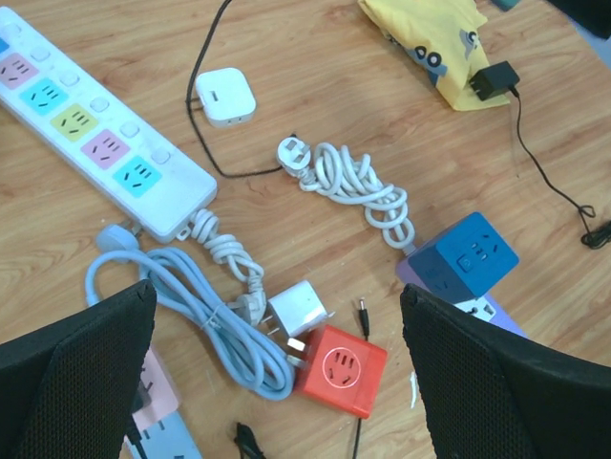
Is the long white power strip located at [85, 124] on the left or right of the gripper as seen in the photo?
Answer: Left.
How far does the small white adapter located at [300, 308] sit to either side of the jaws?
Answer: 2.0 centimetres right.
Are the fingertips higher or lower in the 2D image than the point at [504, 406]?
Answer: Higher.
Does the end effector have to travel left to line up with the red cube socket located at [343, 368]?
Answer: No.
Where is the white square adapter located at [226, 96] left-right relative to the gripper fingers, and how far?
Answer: 6.2 centimetres left.
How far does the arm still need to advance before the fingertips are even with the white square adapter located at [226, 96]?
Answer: About 32.8 centimetres.
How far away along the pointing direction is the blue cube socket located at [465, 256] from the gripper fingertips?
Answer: About 13.4 centimetres.
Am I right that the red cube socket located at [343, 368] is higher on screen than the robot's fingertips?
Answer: No.
